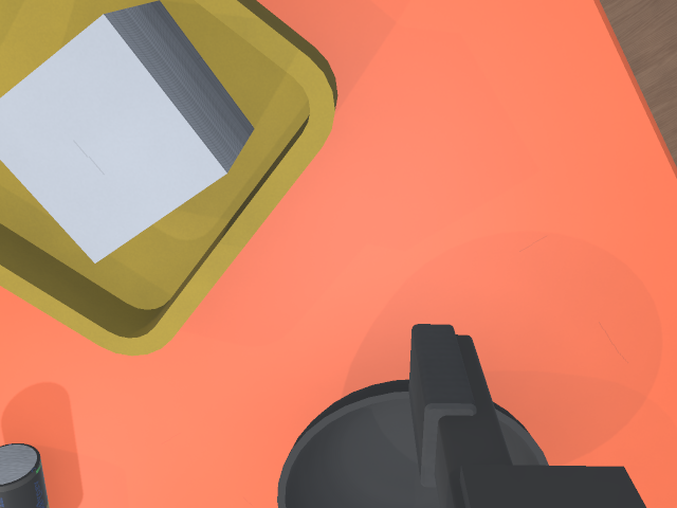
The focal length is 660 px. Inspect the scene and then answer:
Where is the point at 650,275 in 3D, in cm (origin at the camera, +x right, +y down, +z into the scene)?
(11.5, 0.8, 24.4)

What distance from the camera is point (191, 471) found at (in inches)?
11.46

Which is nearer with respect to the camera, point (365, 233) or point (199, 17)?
point (199, 17)

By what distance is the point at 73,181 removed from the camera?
0.181 meters

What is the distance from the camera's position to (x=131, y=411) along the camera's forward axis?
278mm

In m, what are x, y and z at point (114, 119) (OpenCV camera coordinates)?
(-0.059, -0.035, 0.173)

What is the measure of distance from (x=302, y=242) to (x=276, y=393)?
6.9 centimetres

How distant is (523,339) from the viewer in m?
0.257

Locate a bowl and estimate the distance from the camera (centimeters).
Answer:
(373, 454), 27.8 centimeters

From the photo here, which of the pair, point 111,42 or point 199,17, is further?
point 199,17

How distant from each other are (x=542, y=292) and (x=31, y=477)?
219 mm

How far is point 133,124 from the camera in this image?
17.3 cm

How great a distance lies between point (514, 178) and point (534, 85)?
0.032 metres

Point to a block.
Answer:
(116, 128)

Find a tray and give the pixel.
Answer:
[10,224]

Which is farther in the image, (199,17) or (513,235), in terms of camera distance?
(513,235)

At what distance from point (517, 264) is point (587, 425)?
0.083m

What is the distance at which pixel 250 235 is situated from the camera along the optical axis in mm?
217

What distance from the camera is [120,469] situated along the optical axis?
29.2 centimetres

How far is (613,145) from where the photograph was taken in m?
0.224
